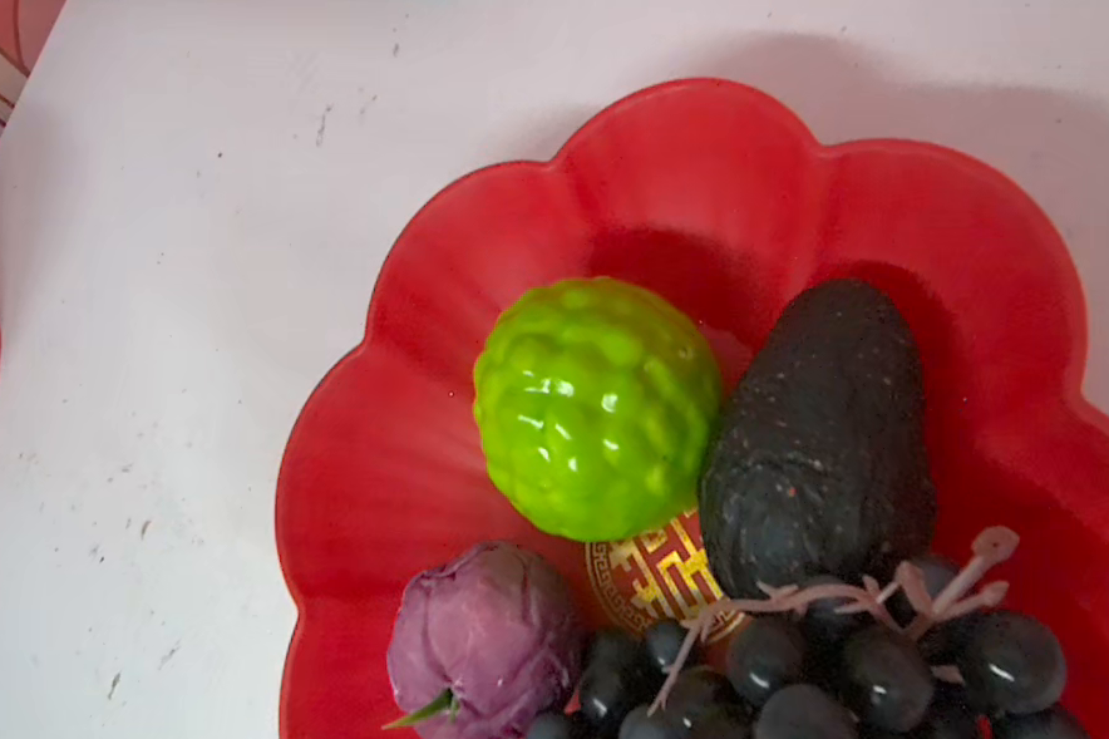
(1) Measured horizontally, which side edge of the photo is a shorter distance from the blackish avocado: right or left?
1: left 2: right
Solution: 2
(2) In OpenGL-style texture coordinates with v = 0 at the bottom of the image, which has the smaller v, the small purple fruit at (488, 629) or the blackish avocado?
1: the small purple fruit 2: the blackish avocado
Solution: 1
(3) To slide the blackish avocado toward the small purple fruit at (488, 629), which way should I push it, left or right, from the camera's view?
1: left 2: right
Solution: 1
